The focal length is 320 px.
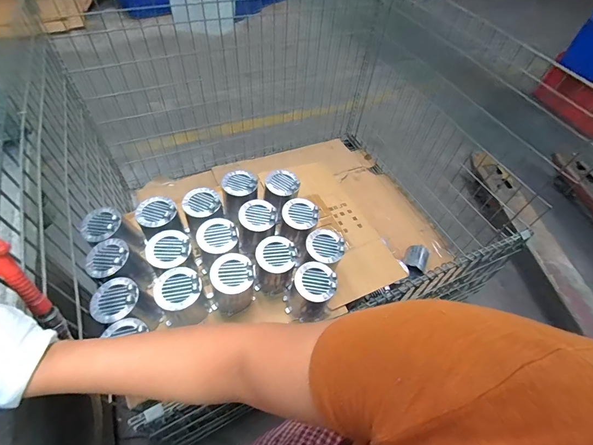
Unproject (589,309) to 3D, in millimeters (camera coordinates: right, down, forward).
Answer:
(1117, 331, 1201)

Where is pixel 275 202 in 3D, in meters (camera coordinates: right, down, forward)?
(-0.052, -0.050, 0.792)

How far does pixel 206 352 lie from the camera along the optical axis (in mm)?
323

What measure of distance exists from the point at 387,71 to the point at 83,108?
1169mm

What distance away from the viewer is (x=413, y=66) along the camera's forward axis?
4.051ft

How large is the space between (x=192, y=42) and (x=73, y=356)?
107.2 centimetres

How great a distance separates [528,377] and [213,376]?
268 mm

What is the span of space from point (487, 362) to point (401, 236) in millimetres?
1222

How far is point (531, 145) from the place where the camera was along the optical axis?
1.516 meters

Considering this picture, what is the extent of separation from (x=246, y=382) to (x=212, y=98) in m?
1.195

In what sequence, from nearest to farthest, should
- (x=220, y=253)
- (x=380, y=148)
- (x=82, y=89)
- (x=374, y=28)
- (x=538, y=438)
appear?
(x=538, y=438), (x=220, y=253), (x=82, y=89), (x=374, y=28), (x=380, y=148)

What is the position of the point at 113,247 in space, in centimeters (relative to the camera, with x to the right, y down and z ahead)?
(-37.8, 5.1, 66.2)

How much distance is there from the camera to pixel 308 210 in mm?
750

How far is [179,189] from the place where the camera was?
144.3 centimetres

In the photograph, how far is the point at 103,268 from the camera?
0.642 metres

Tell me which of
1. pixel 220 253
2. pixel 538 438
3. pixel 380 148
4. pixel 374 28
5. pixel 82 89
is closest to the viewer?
pixel 538 438

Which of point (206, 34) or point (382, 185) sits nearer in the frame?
point (206, 34)

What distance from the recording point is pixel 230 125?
142.6 centimetres

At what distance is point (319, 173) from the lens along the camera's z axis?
982 millimetres

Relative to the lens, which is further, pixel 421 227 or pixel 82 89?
pixel 421 227

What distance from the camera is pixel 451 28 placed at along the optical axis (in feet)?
3.264

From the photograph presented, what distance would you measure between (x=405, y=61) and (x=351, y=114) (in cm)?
41.9

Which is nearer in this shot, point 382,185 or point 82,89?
point 82,89
